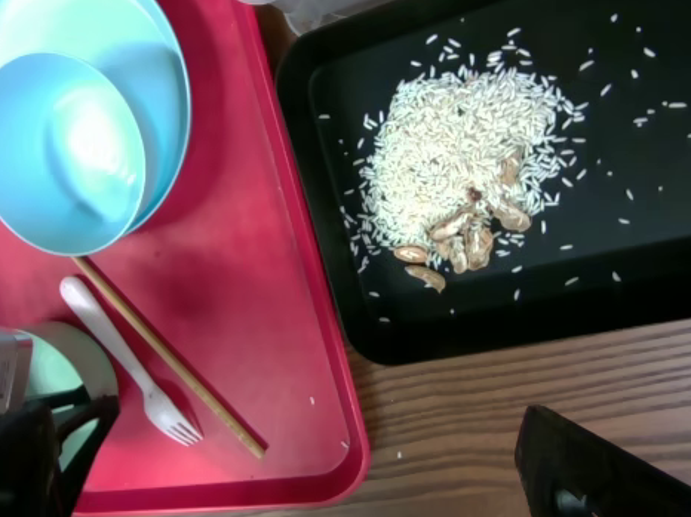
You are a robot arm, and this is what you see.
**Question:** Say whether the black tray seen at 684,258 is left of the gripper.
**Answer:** no

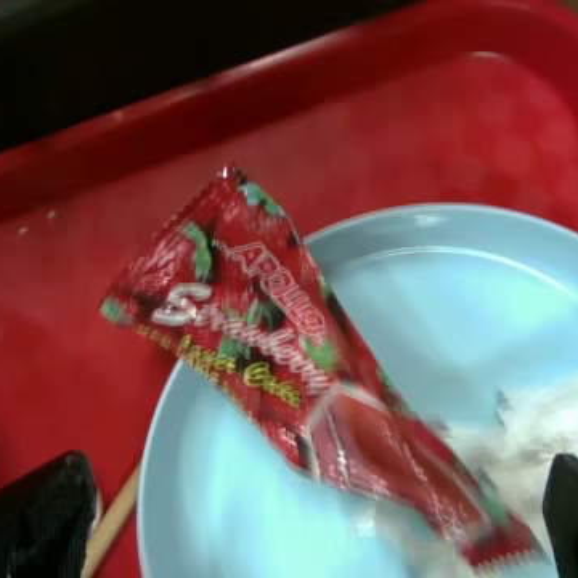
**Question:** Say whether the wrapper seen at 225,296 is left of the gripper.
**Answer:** yes

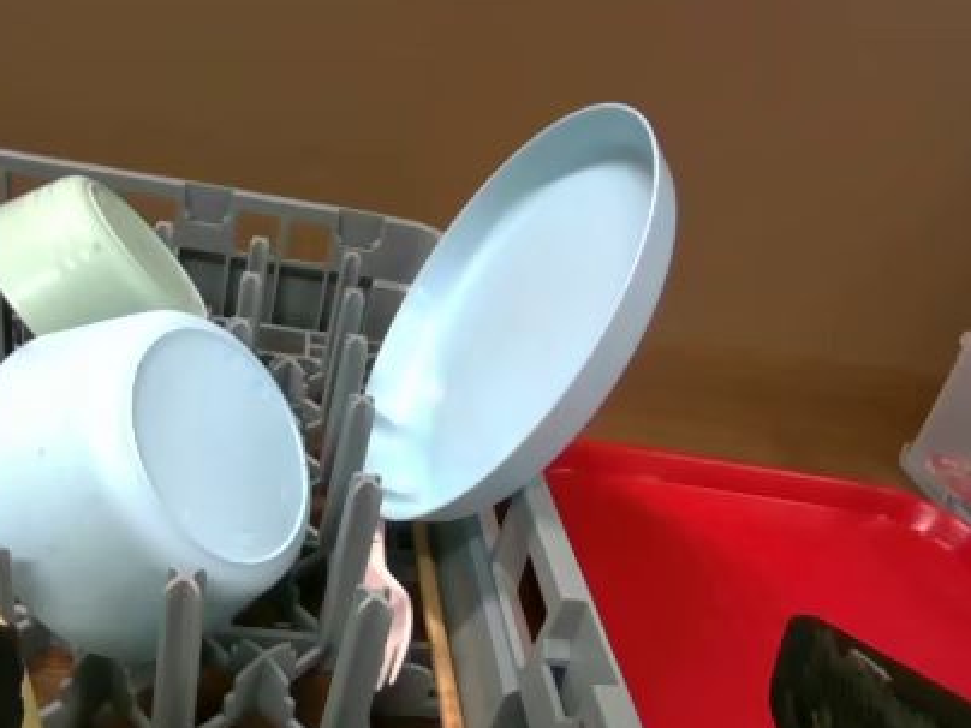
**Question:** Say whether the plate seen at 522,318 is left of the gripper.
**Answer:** no

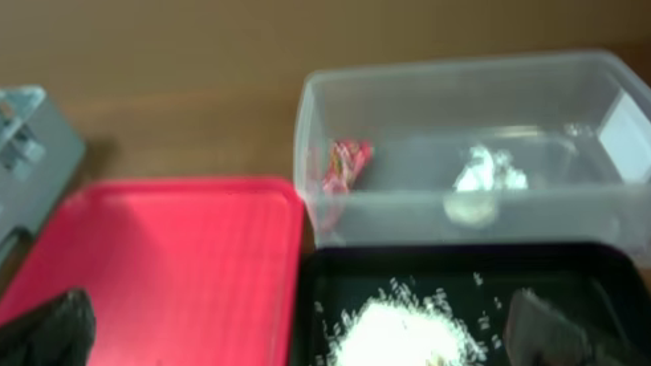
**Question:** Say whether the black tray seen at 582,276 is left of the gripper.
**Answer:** no

